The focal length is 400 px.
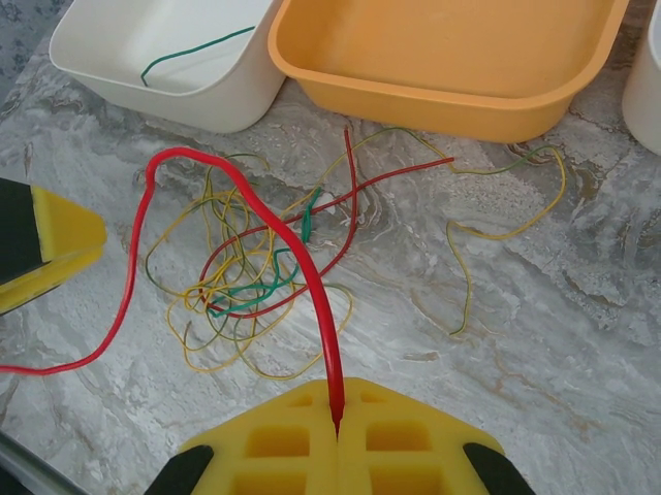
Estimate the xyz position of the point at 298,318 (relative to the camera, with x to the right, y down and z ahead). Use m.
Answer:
(-0.026, 0.056, 0.321)

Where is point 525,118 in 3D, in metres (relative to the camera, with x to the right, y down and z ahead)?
(0.125, -0.084, 0.259)

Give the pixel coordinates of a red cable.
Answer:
[243, 191]

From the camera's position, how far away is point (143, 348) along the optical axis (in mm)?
356

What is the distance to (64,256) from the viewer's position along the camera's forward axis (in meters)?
0.185

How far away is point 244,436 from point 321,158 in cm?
31.7

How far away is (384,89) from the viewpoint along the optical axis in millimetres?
278

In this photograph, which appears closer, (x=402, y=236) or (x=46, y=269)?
(x=46, y=269)

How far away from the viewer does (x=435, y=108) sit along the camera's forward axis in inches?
10.94

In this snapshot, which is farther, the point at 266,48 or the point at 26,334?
the point at 26,334

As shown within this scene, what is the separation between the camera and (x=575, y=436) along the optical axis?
0.242 metres

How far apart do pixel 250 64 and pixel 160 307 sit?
22.8cm

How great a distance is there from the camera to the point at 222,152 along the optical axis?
1.317ft

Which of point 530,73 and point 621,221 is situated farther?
point 530,73

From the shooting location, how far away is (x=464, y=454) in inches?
2.37

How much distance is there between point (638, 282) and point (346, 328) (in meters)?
0.197

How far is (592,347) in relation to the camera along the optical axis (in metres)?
0.254

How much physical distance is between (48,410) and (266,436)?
1.318ft

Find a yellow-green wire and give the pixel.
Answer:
[469, 281]
